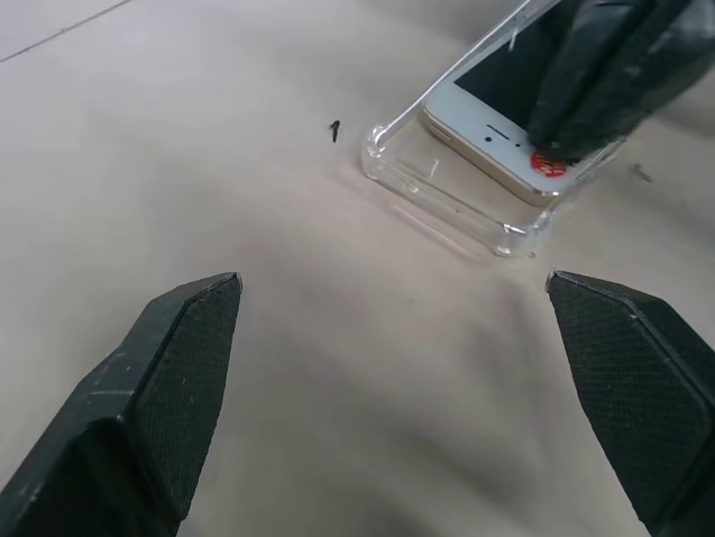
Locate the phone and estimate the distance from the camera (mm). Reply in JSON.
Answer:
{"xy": [483, 125], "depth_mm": 136}

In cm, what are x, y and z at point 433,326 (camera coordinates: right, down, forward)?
(2.0, 1.5, 11.4)

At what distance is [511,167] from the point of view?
0.416 ft

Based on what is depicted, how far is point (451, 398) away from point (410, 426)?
12mm

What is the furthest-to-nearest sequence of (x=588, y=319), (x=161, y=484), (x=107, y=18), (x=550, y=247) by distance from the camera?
(x=107, y=18), (x=550, y=247), (x=588, y=319), (x=161, y=484)

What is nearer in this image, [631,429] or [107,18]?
[631,429]

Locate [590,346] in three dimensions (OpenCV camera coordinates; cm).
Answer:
(4.4, 1.5, 8.3)

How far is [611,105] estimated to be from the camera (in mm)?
109

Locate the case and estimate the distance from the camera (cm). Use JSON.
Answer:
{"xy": [446, 200], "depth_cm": 13.1}

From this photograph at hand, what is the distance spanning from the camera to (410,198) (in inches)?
5.33

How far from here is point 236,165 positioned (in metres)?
0.14

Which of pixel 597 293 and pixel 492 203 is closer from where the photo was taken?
pixel 597 293

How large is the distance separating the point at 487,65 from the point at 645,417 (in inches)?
4.93

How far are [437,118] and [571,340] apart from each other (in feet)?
0.26

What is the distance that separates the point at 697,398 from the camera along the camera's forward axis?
5.7cm

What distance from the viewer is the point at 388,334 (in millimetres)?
113

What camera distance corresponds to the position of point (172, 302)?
75 mm

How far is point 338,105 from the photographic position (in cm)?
15.8

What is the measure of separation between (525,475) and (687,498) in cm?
3.6
